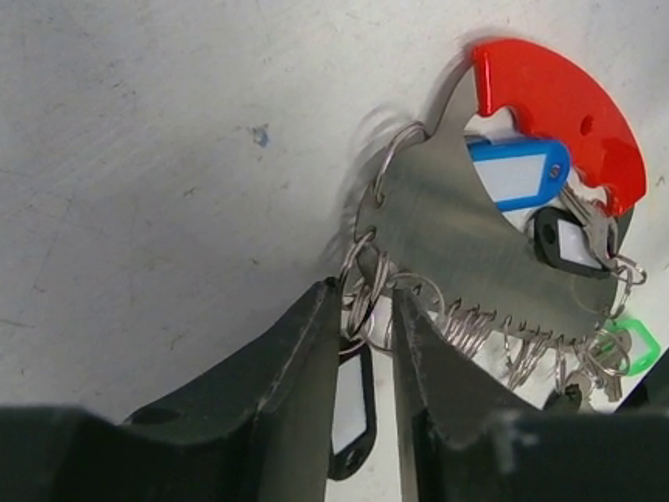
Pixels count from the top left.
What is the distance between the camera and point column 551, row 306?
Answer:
0.219 metres
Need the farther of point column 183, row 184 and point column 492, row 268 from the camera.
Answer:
point column 492, row 268
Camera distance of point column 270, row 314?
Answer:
0.156 metres
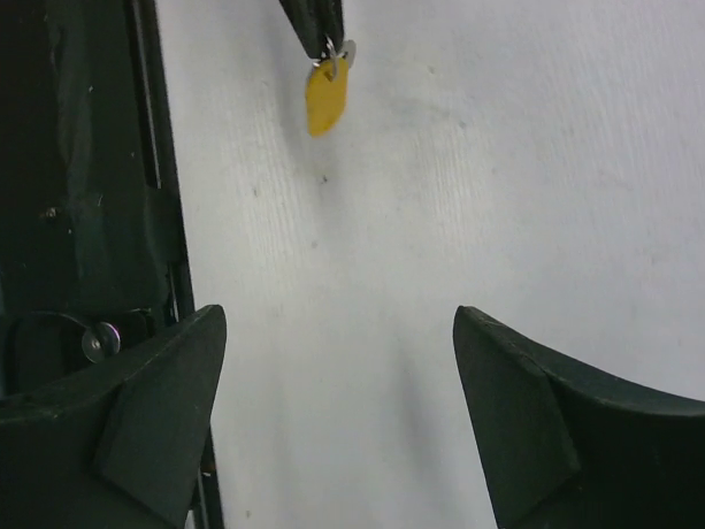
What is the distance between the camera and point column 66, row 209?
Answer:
0.334 metres
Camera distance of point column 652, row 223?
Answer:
0.291 metres
